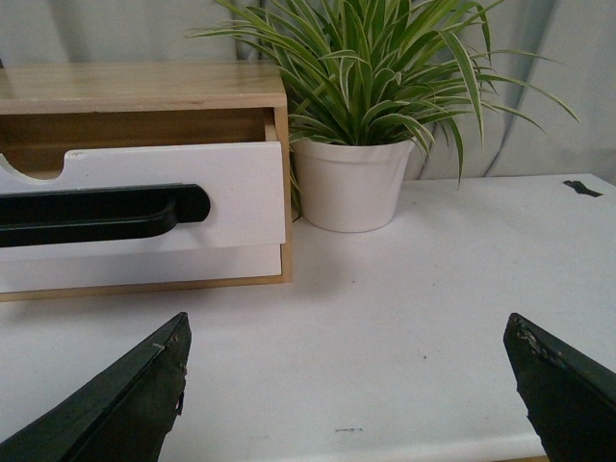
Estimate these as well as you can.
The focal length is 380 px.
please estimate depth for the handle seen at (96, 215)
=> 25.9 centimeters
Quick one: depth of the point at (36, 290)?
=> 43.2 centimeters
the point at (422, 301) or the drawer seen at (230, 192) nearer to camera
=> the drawer seen at (230, 192)
Estimate how far the drawer seen at (230, 192) lies from the handle seen at (96, 215) in the physical scene.
=> 9.1 centimeters
The point at (115, 347) or the point at (474, 237): which one is nearer the camera?
=> the point at (115, 347)
Estimate the true distance between the point at (249, 394) and the point at (258, 320).
=> 9.0 centimeters
distance camera the point at (258, 320)
=> 39.4 centimeters
How far would I have to move to get from the point at (36, 290) to the point at (474, 237) in a straight line?
=> 55.5 centimeters
